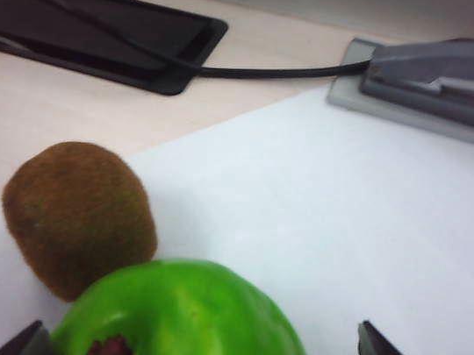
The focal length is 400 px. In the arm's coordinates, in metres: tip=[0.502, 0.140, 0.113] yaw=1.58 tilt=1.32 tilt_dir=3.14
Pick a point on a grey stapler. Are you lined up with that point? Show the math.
Grey stapler: at (450, 88)
Where the gripper would land, going straight down: (202, 331)
Gap right in the picture ≈ 0.149 m
Gap up in the picture ≈ 0.192 m
Picture right, in the arm's axes = (cos(yaw), sin(yaw)) = (cos(1.58), sin(1.58)) = (-0.009, 1.000)
Picture up, in the arm's axes = (-sin(yaw), cos(yaw)) = (-1.000, -0.009)
Move = gap right × picture right + gap up × picture up = 0.149 × (-0.009, 1.000) + 0.192 × (-1.000, -0.009) = (-0.193, 0.147) m
New position = tip + move = (0.502, 0.140) + (-0.193, 0.147) = (0.309, 0.287) m
Length of the move = √((-0.193)² + 0.147²) = 0.243 m
Lined up (within 0.02 m)? 0.243 ≥ 0.02, so no
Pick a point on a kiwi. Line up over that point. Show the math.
Kiwi: at (80, 221)
Where the gripper would land, going straight down: (202, 331)
Gap right in the picture ≈ -0.051 m
Gap up in the picture ≈ 0.050 m
Picture right, in the arm's axes = (cos(yaw), sin(yaw)) = (cos(1.58), sin(1.58)) = (-0.009, 1.000)
Picture up, in the arm's axes = (-sin(yaw), cos(yaw)) = (-1.000, -0.009)
Move = gap right × picture right + gap up × picture up = -0.051 × (-0.009, 1.000) + 0.050 × (-1.000, -0.009) = (-0.050, -0.051) m
New position = tip + move = (0.502, 0.140) + (-0.050, -0.051) = (0.452, 0.089) m
Length of the move = √((-0.050)² + (-0.051)²) = 0.071 m
Lined up before the move (within 0.02 m)? 0.071 ≥ 0.02, so no
